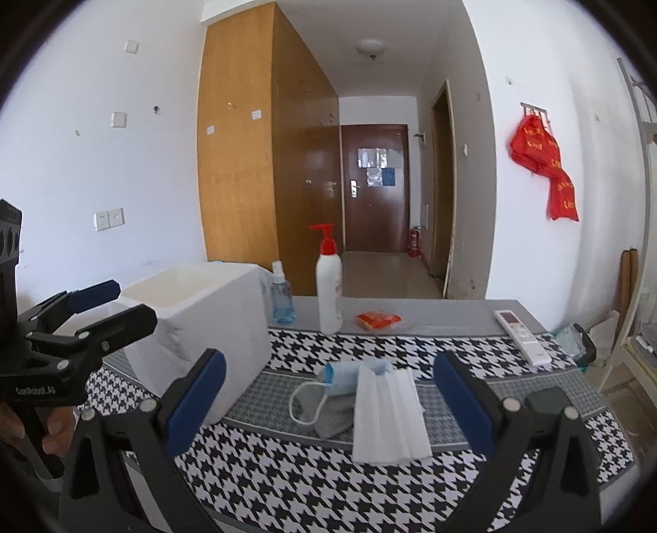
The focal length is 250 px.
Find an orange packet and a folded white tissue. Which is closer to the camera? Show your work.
Orange packet: pixel (377, 320), depth ~ 45.9 cm
Folded white tissue: pixel (387, 415), depth ~ 24.8 cm
Depths: 24.8 < 45.9
Closer to the camera: folded white tissue
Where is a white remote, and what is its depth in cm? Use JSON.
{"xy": [521, 336], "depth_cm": 35.3}
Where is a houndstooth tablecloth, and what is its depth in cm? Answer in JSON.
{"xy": [288, 483], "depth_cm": 18.9}
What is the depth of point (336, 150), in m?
3.272
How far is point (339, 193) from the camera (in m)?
3.571
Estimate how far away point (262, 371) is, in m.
0.365
